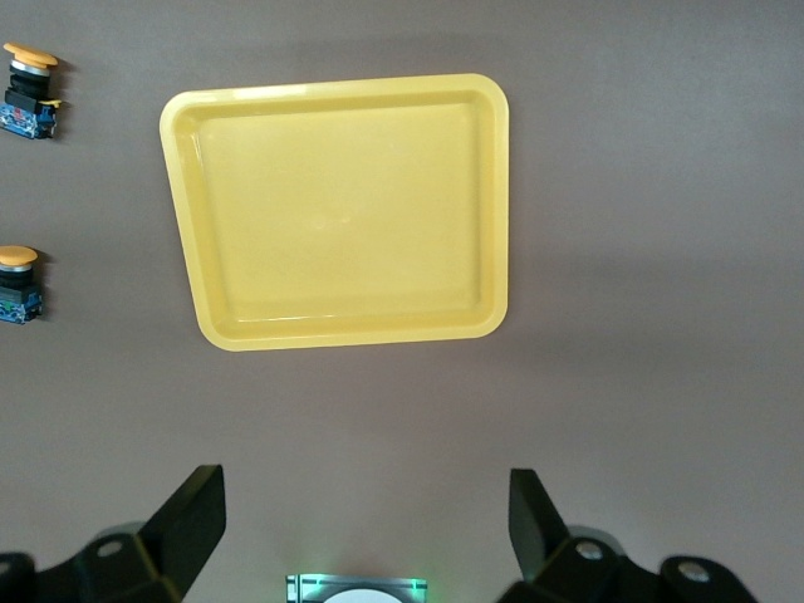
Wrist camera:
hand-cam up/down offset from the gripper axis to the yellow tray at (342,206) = Up by 5 in
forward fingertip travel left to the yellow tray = 14 in
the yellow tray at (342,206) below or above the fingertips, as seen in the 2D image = Above
